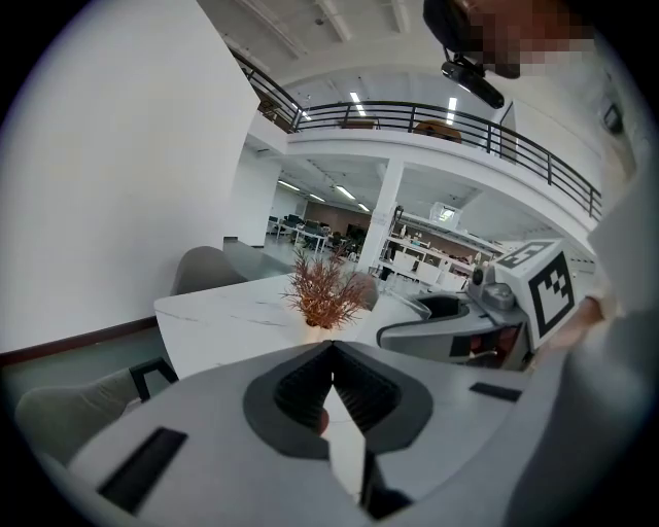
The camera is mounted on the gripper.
The dried reddish plant seen at x=324, y=293 is how far from the camera? [centimetres]
about 34.1 cm
Order the white column seen at x=386, y=221 and point x=241, y=185 by distance to the camera: which is closest?
the white column seen at x=386, y=221
i need the depth for point x=353, y=405
[centimetres]
about 7.5 cm
dist point x=291, y=361 to the white column seen at x=386, y=221? [centimetres]
about 238.0 cm
Which of point x=367, y=316 and point x=303, y=275 is at the front, depth-wise?
point x=303, y=275
